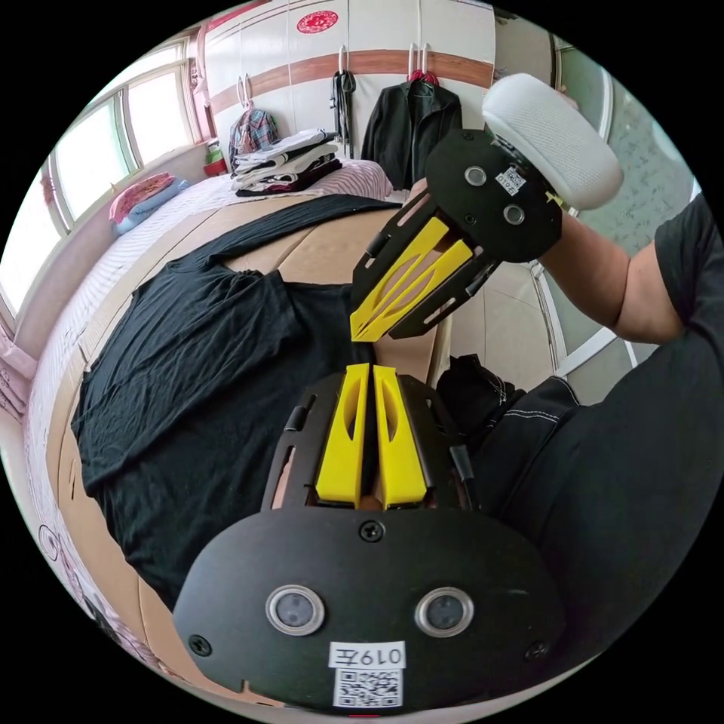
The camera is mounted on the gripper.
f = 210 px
Q: Estimate the camera's range to pixel (236, 375). (Unit: cm)
A: Roughly 23.6 centimeters.
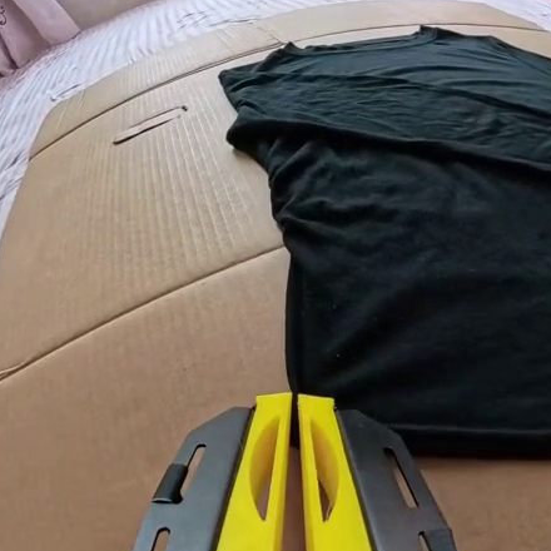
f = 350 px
Q: Estimate the camera's range to pixel (451, 313). (Unit: cm)
A: Roughly 22.8 centimeters.
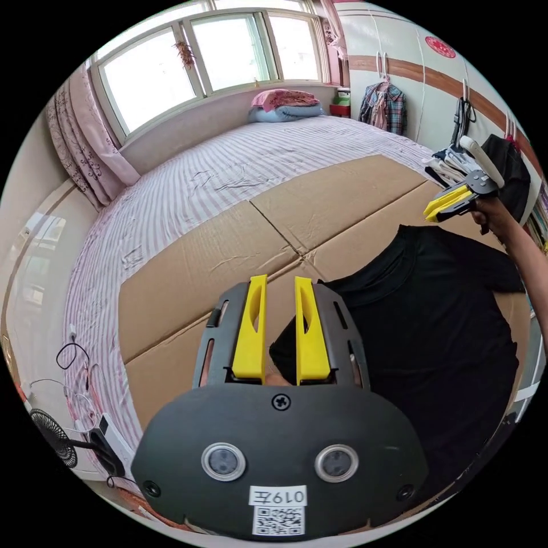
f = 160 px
Q: Estimate the camera's range to pixel (358, 287). (Unit: cm)
A: Roughly 46.5 centimeters.
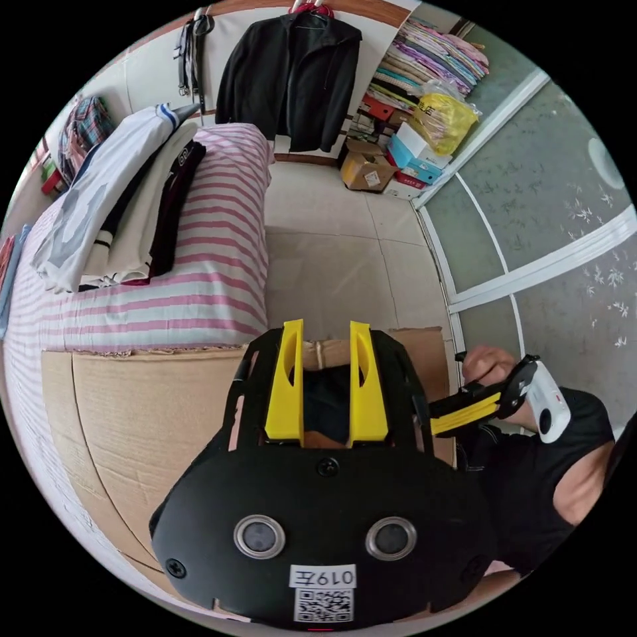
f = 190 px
Q: Estimate the camera's range to pixel (342, 192). (Unit: cm)
A: Roughly 125.9 centimeters.
